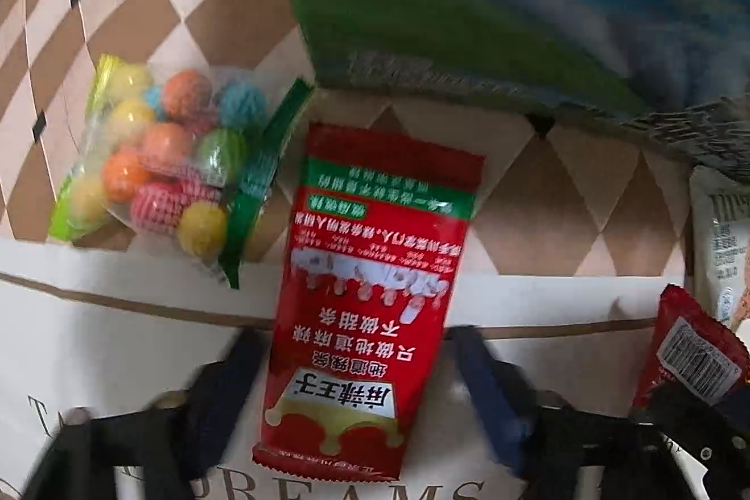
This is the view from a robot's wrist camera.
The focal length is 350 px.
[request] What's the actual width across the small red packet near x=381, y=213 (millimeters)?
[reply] The span of the small red packet near x=381, y=213 from edge to edge is 55 millimeters.
